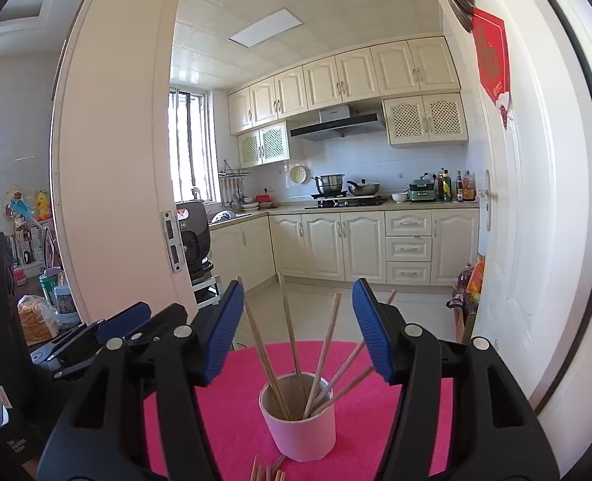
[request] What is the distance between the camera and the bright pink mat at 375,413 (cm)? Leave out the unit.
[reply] 27.4
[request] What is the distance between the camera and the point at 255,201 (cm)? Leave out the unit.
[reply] 300.2
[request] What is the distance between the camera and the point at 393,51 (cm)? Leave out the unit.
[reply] 156.6
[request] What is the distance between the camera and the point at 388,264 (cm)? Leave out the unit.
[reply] 203.1
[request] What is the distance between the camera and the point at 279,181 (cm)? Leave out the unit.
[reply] 296.1
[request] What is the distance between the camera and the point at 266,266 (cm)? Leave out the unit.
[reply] 256.0
